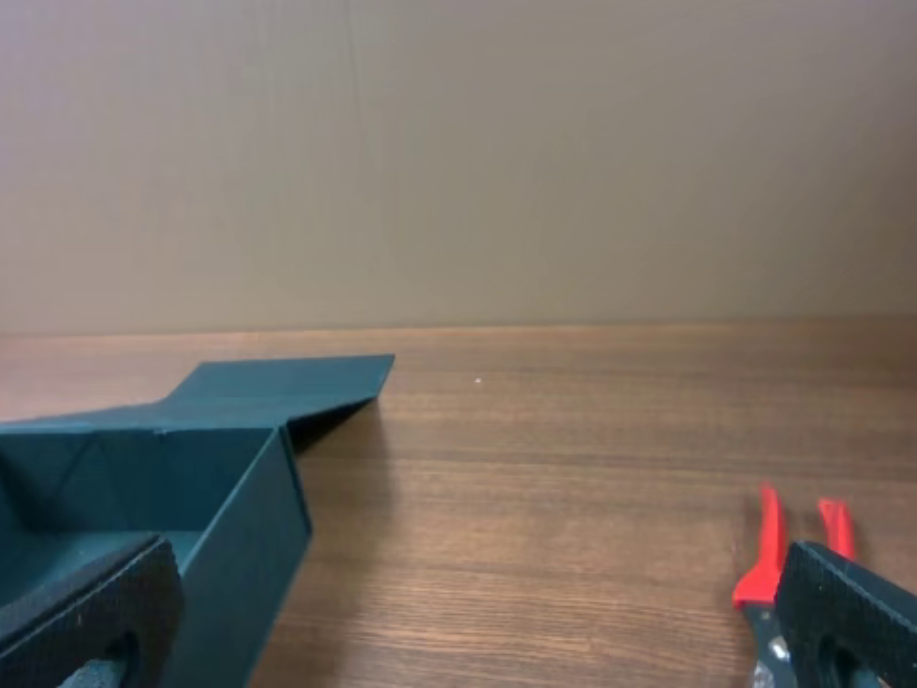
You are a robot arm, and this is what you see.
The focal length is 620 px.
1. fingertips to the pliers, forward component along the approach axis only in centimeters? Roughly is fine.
21 cm
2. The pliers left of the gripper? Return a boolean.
False
